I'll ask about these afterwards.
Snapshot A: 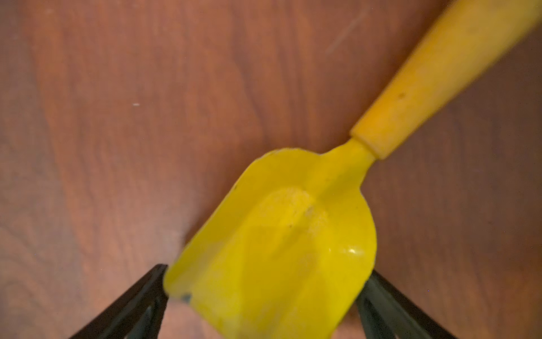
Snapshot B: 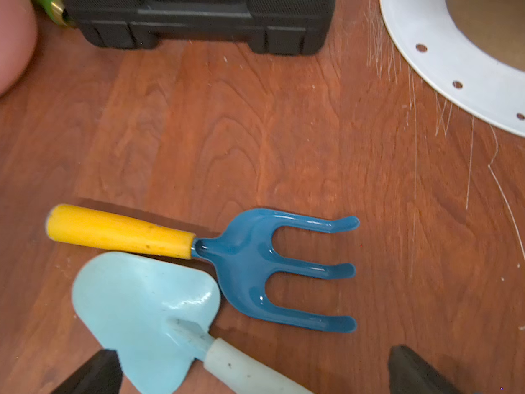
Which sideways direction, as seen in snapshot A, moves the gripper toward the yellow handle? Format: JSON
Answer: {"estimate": "right"}
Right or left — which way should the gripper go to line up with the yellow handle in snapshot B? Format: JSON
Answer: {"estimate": "left"}
